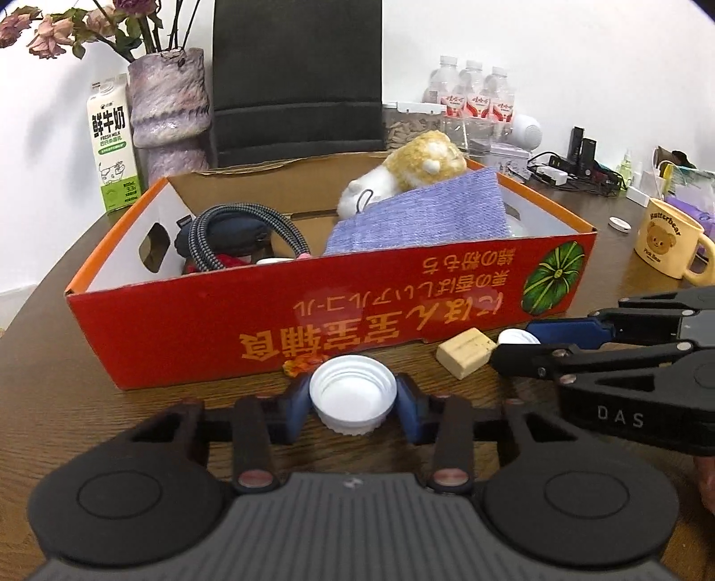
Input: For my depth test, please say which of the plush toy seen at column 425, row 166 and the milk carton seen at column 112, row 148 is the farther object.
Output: Farther: the milk carton
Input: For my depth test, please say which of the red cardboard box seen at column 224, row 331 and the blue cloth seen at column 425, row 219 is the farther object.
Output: Farther: the blue cloth
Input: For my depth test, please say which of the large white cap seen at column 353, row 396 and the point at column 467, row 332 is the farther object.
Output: Farther: the point at column 467, row 332
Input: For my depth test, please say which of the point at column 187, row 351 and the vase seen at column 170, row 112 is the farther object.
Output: Farther: the vase seen at column 170, row 112
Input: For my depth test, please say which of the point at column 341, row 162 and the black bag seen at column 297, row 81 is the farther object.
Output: Farther: the black bag seen at column 297, row 81
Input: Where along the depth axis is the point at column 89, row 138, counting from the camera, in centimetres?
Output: I'd say 43.6 cm.
